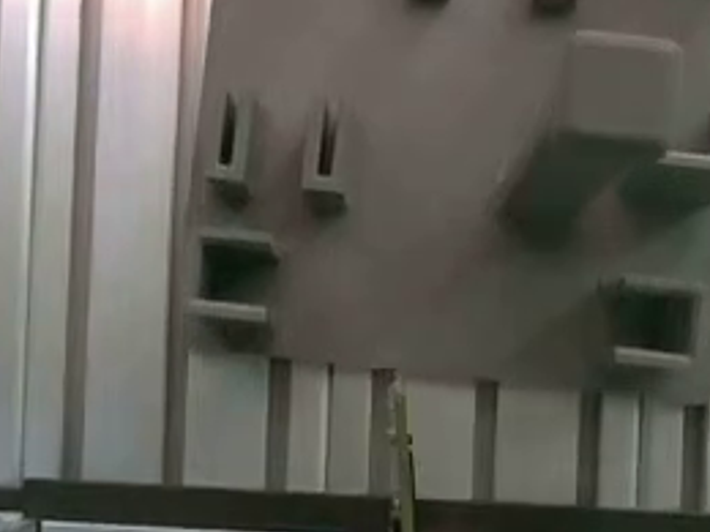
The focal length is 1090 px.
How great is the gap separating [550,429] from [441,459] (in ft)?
0.141

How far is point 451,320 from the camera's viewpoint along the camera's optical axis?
0.409 meters

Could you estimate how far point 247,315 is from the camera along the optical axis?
0.373m

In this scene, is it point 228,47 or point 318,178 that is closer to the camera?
point 318,178

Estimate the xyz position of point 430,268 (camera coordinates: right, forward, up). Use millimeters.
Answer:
(28, 412, -2)

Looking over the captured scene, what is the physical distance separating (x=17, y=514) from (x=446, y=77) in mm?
230

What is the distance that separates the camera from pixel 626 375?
406 mm

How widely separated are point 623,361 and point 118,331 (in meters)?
0.189

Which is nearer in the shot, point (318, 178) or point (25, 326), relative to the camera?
point (318, 178)

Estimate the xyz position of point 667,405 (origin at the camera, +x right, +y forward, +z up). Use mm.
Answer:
(118, 406, -53)

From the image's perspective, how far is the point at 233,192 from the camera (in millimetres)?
416

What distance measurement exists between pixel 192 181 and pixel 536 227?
131 mm

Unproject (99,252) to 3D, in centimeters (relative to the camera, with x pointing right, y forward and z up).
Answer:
(-9.8, 42.2, 0.5)

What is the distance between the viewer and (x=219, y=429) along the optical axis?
0.410 m

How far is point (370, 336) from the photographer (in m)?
0.409

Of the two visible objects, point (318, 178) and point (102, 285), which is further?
point (102, 285)

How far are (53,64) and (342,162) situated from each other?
0.124 meters

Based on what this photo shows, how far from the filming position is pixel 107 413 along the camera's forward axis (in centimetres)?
41.2

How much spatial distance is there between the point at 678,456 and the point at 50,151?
0.267 m

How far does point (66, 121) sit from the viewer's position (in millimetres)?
430

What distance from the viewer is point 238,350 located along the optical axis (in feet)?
1.351
